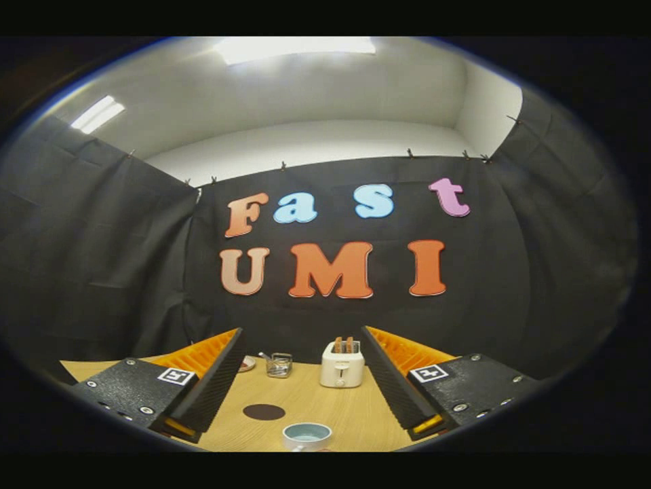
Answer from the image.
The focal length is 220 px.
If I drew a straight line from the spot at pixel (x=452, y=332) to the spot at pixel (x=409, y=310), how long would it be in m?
Approximately 0.255 m.
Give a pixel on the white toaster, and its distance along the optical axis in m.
(x=342, y=364), 0.627 m
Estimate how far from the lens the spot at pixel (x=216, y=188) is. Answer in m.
Approximately 1.416 m.
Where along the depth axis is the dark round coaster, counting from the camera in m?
Approximately 0.444 m.
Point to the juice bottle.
Not visible.
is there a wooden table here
Yes.
